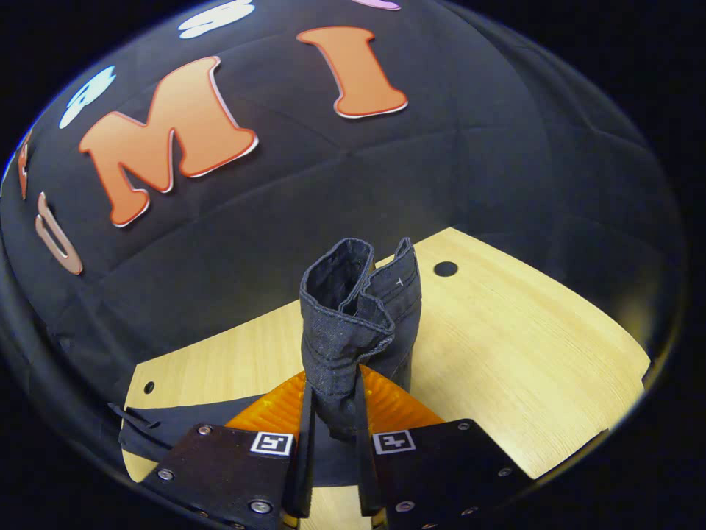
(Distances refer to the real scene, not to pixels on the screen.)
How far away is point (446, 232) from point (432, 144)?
28.3 centimetres

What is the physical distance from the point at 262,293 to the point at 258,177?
28.1cm

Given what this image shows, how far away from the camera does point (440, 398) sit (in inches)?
9.83

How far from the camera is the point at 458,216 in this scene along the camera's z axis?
582 mm

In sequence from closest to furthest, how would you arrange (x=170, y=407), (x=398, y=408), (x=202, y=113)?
1. (x=398, y=408)
2. (x=202, y=113)
3. (x=170, y=407)

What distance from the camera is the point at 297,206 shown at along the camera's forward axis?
41.9 cm

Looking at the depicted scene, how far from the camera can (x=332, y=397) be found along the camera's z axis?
108mm

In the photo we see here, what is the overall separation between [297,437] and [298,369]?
0.33 metres

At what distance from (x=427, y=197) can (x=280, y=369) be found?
20.18 inches

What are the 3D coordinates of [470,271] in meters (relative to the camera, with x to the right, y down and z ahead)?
(0.250, 0.015, 0.459)

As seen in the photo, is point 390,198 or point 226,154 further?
point 390,198

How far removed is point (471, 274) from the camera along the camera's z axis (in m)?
0.45

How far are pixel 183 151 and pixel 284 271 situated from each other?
1.128 ft

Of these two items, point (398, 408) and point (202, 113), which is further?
point (202, 113)

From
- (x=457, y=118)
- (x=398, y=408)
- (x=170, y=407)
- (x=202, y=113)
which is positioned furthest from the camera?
(x=457, y=118)

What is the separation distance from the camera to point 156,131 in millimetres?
235

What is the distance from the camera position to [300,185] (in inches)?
15.71

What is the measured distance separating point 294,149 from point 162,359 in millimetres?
721

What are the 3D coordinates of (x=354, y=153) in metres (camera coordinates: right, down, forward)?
(0.007, -0.237, 0.399)

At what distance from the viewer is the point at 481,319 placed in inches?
13.55

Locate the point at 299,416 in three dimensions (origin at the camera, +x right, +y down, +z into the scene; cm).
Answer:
(-2.2, 7.6, 8.2)

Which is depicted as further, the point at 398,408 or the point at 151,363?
the point at 151,363

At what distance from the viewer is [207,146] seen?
0.29 m
